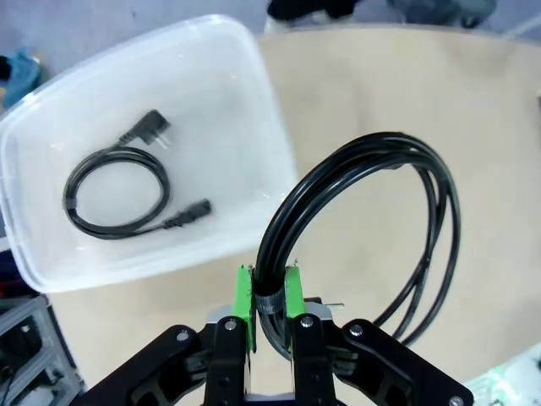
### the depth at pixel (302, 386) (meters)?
The depth is 0.076 meters.

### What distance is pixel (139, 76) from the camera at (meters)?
It's roughly 0.294 meters from the lens.

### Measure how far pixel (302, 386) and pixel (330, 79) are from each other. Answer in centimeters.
I get 35.8 centimeters.

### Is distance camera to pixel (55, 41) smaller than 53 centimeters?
No

